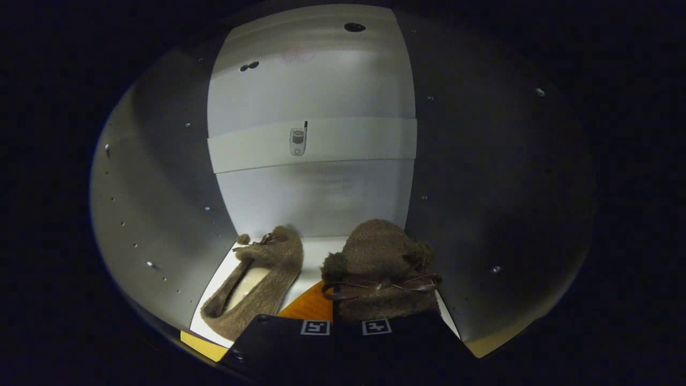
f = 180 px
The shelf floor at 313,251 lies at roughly 27.7 cm from the camera.
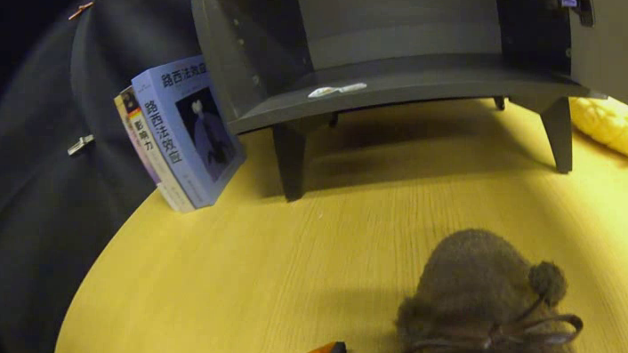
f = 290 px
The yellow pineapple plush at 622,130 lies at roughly 21.3 cm from the camera.
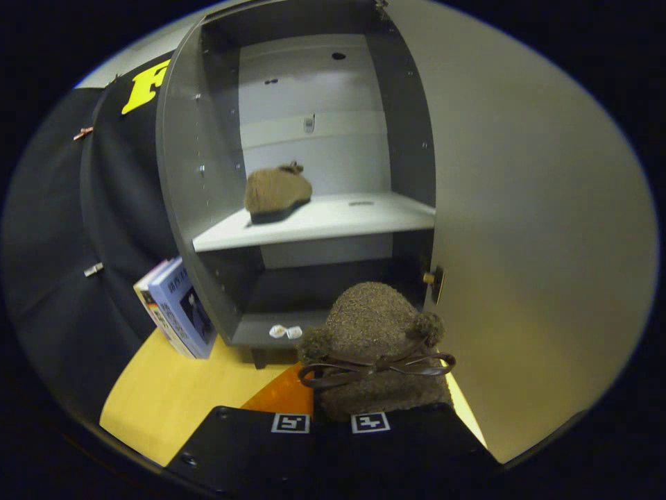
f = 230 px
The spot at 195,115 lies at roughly 24.6 cm from the camera.
